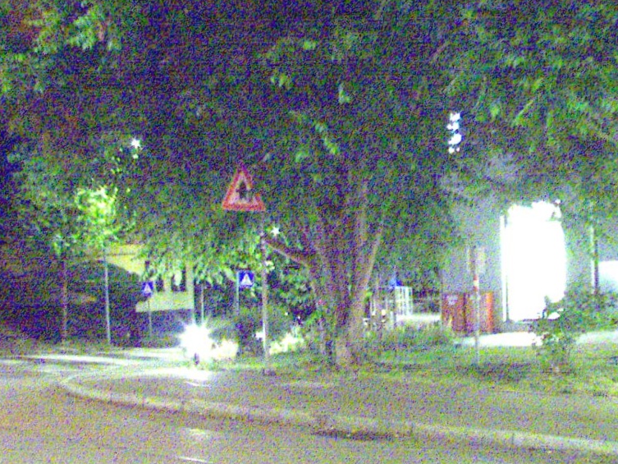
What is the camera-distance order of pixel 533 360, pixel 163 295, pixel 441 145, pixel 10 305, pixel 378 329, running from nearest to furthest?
pixel 441 145
pixel 533 360
pixel 378 329
pixel 10 305
pixel 163 295

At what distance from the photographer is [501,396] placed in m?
9.62

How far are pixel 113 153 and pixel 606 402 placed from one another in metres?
7.09

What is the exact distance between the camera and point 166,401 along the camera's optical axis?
10495mm

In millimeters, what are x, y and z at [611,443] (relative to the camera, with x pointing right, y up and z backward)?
(2642, -1794, -7138)

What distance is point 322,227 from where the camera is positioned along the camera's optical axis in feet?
43.7

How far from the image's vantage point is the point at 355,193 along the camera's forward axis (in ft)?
42.9

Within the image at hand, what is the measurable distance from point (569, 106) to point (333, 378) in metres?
5.14

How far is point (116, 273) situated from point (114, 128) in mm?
27736

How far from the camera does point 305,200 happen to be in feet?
41.1

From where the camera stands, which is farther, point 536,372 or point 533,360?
point 533,360

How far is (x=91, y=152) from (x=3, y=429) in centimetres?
466

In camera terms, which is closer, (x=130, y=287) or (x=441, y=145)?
(x=441, y=145)

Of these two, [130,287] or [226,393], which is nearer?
[226,393]

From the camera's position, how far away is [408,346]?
65.5 feet

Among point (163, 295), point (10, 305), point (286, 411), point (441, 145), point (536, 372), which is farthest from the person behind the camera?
point (163, 295)

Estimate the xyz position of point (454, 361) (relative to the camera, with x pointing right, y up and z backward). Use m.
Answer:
(2.62, -2.28, -14.74)

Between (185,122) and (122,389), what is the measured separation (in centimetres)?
422

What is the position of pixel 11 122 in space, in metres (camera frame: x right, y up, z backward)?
(-4.07, 1.44, -11.18)

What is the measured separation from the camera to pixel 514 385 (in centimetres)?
1079

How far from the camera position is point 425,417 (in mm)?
8606

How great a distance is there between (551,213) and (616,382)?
11.1 ft

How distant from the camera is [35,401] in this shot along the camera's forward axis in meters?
11.6
